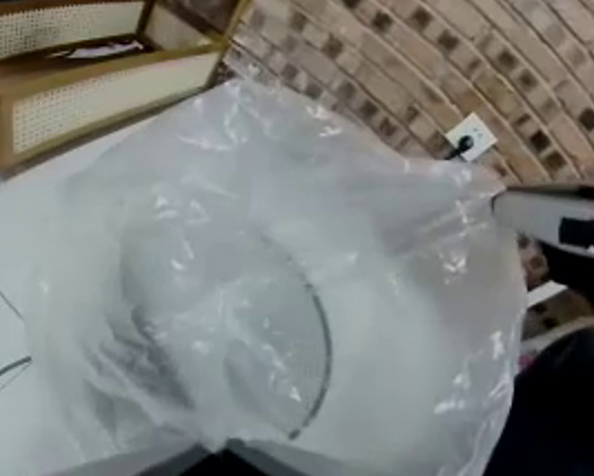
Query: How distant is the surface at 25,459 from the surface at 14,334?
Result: Around 17.2 cm.
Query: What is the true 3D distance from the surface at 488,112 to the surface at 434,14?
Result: Around 24.1 cm.
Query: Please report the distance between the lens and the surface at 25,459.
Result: Around 27.2 cm.
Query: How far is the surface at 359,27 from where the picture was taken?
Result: Around 75.4 cm.
